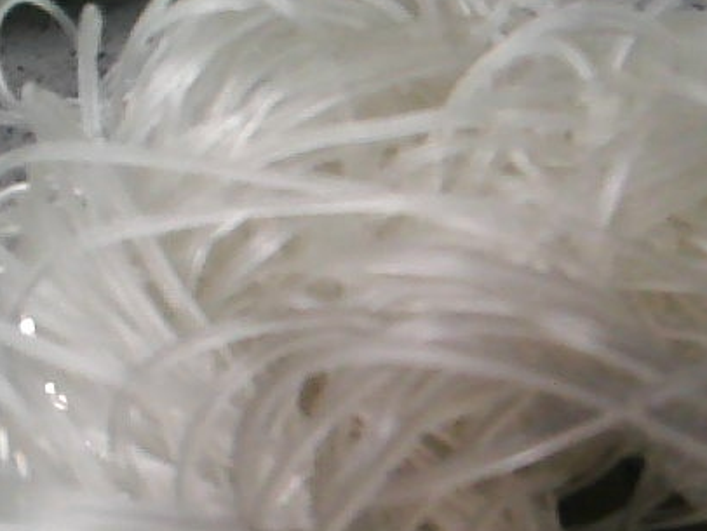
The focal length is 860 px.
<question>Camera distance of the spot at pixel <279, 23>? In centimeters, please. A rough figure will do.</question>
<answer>12cm</answer>
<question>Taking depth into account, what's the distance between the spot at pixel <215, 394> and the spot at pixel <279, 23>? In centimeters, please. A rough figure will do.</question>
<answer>5cm</answer>
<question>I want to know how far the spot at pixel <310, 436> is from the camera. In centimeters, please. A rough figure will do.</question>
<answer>9cm</answer>
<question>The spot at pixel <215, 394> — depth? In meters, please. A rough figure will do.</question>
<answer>0.09m</answer>
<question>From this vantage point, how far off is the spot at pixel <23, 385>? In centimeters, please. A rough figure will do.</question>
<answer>10cm</answer>
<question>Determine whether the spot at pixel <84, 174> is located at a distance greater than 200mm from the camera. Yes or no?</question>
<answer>no</answer>
